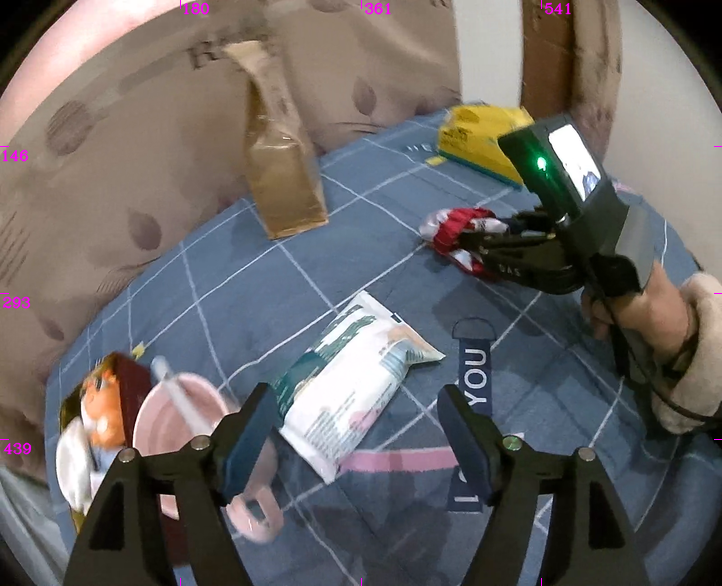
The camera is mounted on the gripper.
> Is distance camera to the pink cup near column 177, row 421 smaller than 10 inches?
yes
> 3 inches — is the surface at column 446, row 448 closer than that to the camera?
no
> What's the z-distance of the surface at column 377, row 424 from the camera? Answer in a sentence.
The estimated depth of the surface at column 377, row 424 from the camera is 7.6 inches.
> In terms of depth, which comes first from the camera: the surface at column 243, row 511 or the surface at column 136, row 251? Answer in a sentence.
For the surface at column 243, row 511 versus the surface at column 136, row 251, closer to the camera is the surface at column 243, row 511.
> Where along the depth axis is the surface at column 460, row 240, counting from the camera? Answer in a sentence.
The surface at column 460, row 240 has a depth from the camera of 9.4 inches.
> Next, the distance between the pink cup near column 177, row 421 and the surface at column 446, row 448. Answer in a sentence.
Between the pink cup near column 177, row 421 and the surface at column 446, row 448, the distance is 7.9 inches.
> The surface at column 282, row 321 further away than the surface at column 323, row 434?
yes
